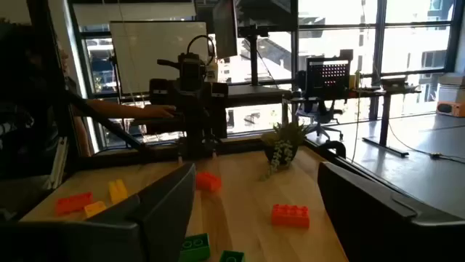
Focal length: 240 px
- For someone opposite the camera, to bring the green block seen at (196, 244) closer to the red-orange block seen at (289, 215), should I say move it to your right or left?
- Left
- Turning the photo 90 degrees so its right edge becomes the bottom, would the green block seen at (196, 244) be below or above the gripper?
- Above
